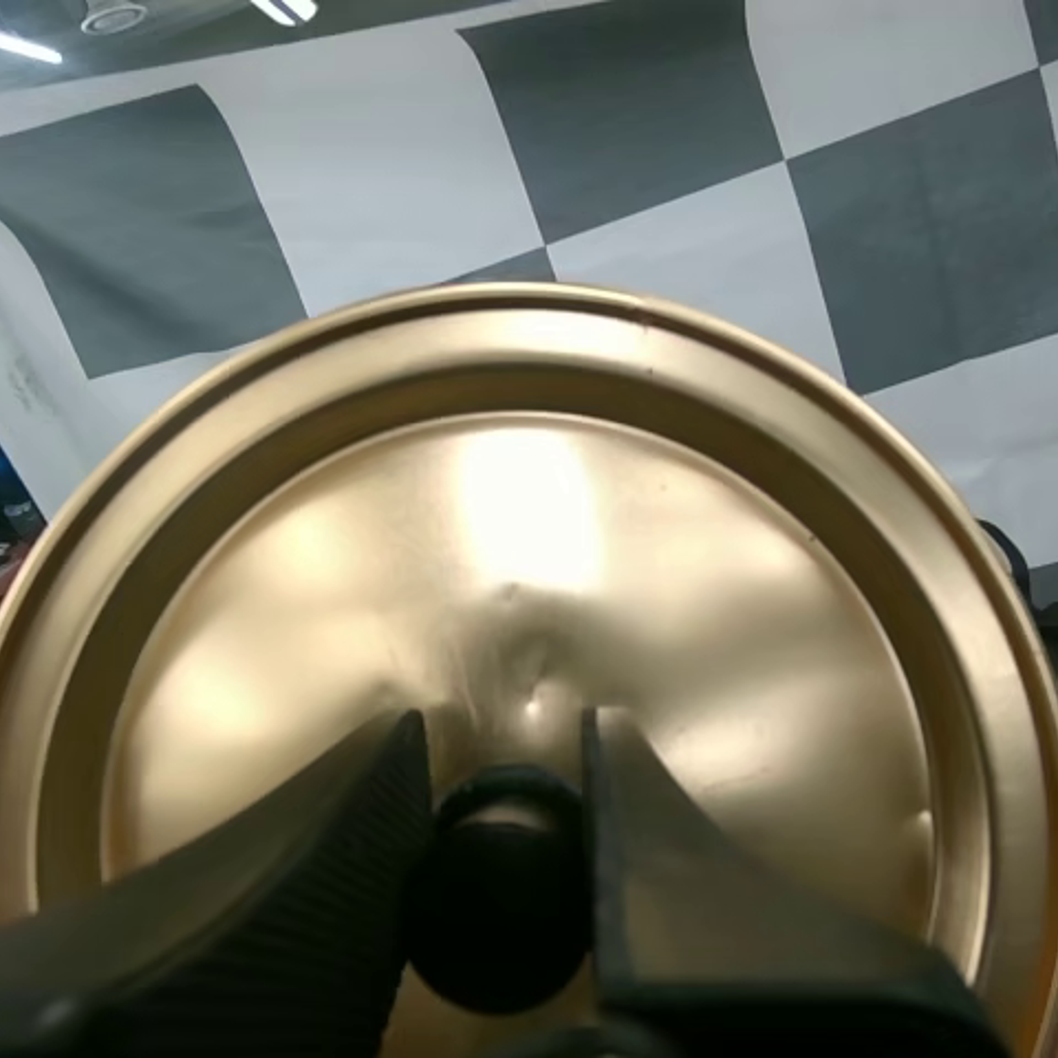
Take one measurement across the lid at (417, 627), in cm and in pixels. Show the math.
Real span ≈ 17.1 cm
Edge pixels: (19, 583), (1051, 698)
Apparent span = √((1051 − 19)² + (698 − 583)²) = 1038 px
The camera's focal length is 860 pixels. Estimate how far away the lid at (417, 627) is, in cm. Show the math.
Depth = focal length × real span / apparent span = 860 × 17.1 / 1038 = 14.2 cm
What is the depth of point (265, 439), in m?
0.148
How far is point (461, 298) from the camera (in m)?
0.150
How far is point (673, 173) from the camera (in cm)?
53.6
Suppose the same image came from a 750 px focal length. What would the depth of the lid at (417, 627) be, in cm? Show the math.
Depth = focal length × real span / apparent span = 750 × 17.1 / 1038 = 12.4 cm
